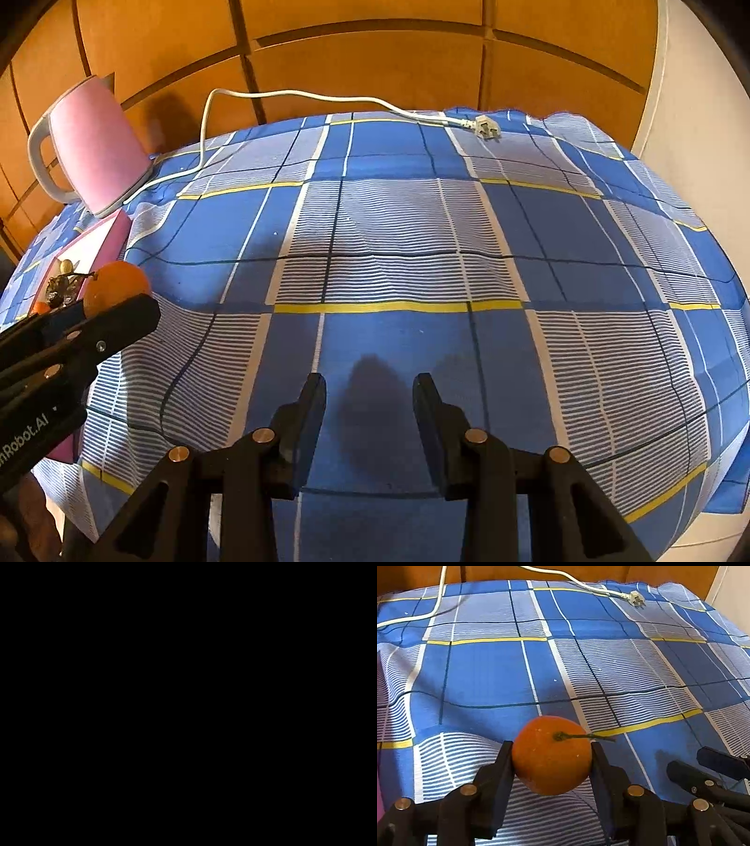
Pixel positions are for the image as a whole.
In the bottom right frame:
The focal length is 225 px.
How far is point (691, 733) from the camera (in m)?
0.221
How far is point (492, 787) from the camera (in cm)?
7.7
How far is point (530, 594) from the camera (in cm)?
38.5
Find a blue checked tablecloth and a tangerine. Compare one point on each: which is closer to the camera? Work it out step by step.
Blue checked tablecloth: pixel (487, 666), depth ≈ 25.0 cm
Tangerine: pixel (552, 755), depth ≈ 9.5 cm
Compare the depths: 9.5 < 25.0
Closer to the camera: tangerine
